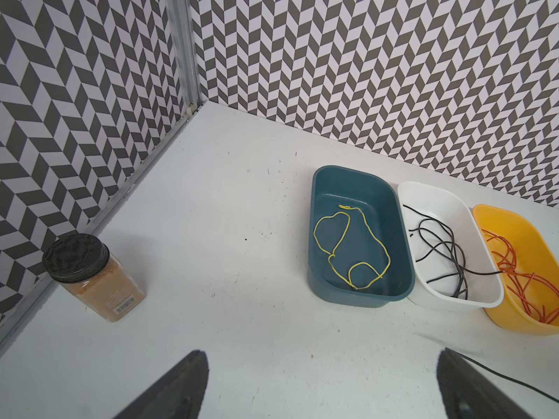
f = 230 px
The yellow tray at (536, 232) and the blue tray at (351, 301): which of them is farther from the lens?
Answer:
the yellow tray
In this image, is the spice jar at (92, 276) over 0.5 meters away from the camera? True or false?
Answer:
false
